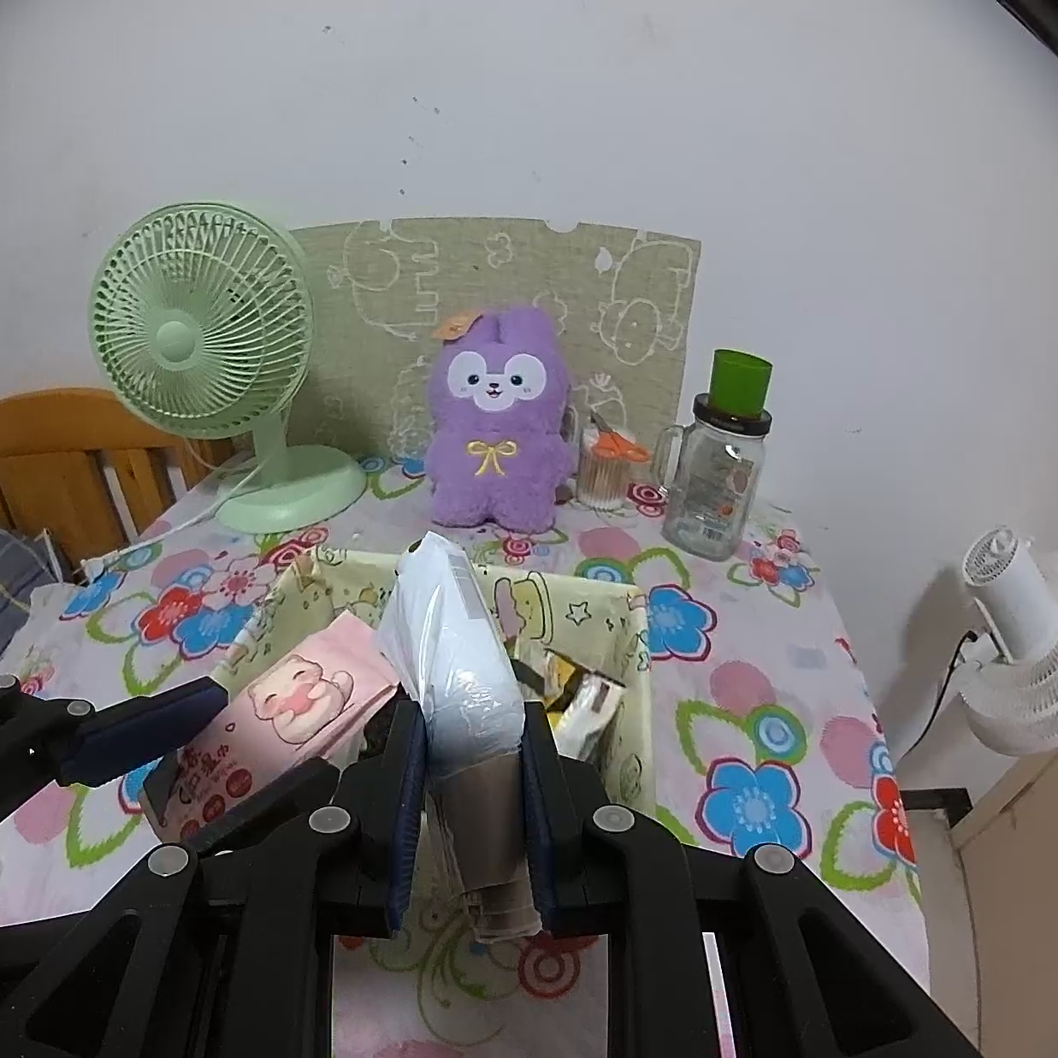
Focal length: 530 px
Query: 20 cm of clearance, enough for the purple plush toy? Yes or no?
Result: yes
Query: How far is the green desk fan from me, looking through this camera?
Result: It's 33.7 cm away.
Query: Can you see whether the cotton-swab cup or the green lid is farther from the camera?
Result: The cotton-swab cup.
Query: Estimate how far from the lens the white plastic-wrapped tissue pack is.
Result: The camera is 11.3 cm from the white plastic-wrapped tissue pack.
